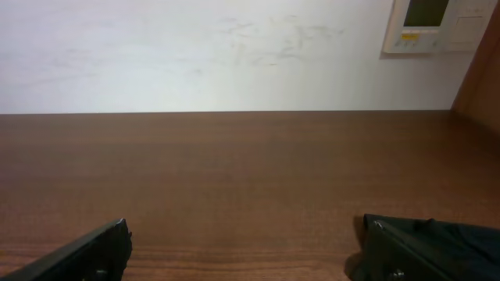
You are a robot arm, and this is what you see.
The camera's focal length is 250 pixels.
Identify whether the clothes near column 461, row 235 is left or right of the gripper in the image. right
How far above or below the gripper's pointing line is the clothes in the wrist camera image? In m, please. 0.150 down
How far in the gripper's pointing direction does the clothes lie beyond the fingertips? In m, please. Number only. 0.148
